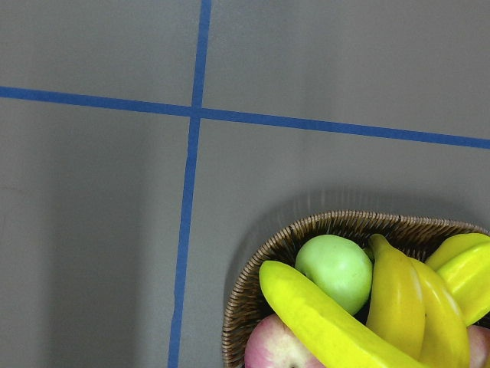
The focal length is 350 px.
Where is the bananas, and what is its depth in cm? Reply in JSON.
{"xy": [331, 323], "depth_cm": 25.8}
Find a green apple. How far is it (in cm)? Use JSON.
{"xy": [338, 270], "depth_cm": 29.5}
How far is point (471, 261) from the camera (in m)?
0.304
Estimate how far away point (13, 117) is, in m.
0.331
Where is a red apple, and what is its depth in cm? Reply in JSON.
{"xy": [272, 347], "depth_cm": 28.4}
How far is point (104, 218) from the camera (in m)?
0.342
